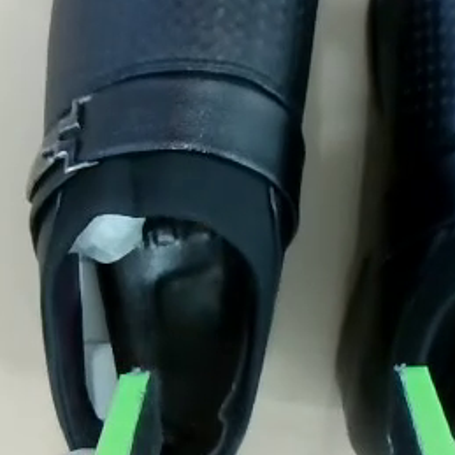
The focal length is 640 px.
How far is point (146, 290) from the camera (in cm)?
18.6
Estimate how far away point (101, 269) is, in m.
0.181
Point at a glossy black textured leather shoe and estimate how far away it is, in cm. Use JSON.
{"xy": [167, 171], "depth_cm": 14.9}
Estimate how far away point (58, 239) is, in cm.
16.1
